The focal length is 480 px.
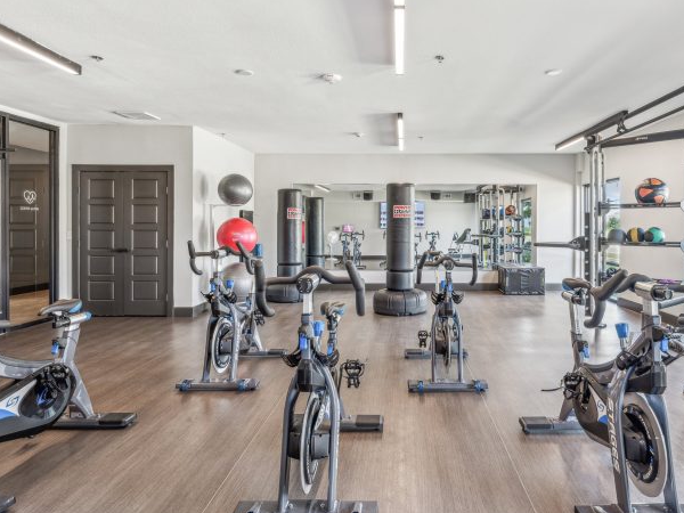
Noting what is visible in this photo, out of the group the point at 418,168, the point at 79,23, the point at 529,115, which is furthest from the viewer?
the point at 418,168

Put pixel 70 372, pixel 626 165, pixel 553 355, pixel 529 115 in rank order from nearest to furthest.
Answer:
pixel 70 372 → pixel 553 355 → pixel 529 115 → pixel 626 165

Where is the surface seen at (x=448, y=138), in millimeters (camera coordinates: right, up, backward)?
(1858, 2017, -8036)

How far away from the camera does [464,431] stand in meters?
3.05

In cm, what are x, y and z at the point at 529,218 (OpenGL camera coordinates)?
(418, 85, -1013)

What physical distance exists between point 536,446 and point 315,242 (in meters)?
7.77

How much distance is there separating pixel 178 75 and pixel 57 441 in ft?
11.4

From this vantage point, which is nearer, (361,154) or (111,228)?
(111,228)

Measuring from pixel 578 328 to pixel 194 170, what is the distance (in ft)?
20.1

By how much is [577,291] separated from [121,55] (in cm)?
427

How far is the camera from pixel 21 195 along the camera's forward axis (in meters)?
10.4

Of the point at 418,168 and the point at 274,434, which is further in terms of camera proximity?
the point at 418,168

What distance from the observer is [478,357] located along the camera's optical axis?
4.83 metres

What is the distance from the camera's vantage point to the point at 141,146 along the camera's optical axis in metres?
7.48

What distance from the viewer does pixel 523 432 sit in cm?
298

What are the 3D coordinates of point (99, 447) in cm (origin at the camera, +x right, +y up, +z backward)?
(-146, -117, -309)

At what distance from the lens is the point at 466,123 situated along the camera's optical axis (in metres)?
6.87

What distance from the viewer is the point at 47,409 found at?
289cm

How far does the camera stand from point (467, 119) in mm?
6585

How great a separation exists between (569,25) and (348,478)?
350 cm

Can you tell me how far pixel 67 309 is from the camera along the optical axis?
315cm

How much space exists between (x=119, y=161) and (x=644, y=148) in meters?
7.96

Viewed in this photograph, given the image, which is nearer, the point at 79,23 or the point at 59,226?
the point at 79,23
